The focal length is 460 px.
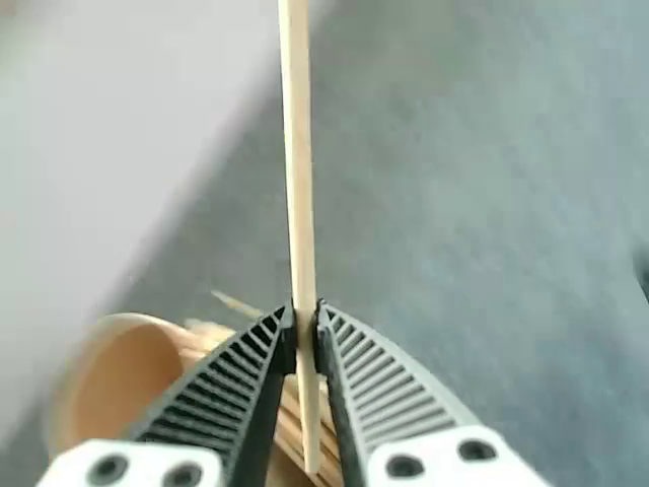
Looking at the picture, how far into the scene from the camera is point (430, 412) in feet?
0.289

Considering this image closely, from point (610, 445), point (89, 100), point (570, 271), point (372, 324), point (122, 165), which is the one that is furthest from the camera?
point (122, 165)

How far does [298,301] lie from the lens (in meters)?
0.135

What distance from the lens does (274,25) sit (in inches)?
20.63

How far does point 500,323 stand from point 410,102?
210mm

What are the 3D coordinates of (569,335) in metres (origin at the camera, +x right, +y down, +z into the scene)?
(0.161, 0.060, 0.302)

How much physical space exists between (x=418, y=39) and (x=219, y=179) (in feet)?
0.774

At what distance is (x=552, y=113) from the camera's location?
0.362 m

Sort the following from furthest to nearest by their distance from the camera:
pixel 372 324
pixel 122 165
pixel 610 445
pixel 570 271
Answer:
1. pixel 122 165
2. pixel 372 324
3. pixel 570 271
4. pixel 610 445

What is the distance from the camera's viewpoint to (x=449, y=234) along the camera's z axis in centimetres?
35.8

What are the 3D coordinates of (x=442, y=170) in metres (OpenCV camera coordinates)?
(0.098, -0.060, 0.379)

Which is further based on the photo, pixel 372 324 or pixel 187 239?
pixel 187 239

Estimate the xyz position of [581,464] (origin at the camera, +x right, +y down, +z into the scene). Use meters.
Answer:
(0.154, 0.132, 0.273)

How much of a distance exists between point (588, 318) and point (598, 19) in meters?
0.248

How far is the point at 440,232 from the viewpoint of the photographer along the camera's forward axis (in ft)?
1.184

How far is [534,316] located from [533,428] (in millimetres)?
72

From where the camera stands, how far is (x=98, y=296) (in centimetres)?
46.9

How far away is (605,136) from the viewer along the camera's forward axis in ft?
1.116

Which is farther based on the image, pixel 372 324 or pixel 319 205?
pixel 319 205

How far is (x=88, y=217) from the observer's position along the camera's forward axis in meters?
0.438

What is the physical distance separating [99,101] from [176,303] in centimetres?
19.2

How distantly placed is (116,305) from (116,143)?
158 millimetres
